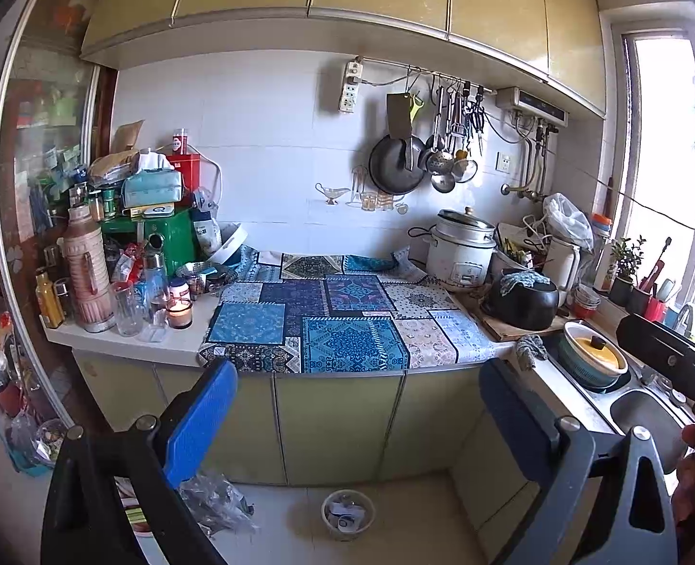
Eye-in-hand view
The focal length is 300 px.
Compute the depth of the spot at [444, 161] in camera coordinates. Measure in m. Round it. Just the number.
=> 0.97
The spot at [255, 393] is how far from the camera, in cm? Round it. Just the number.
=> 70
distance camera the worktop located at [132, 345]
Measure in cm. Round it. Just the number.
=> 58
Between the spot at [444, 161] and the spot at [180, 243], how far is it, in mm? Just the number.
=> 950
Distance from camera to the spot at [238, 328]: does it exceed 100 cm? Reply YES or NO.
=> NO
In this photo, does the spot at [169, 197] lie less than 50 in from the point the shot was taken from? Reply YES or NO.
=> YES
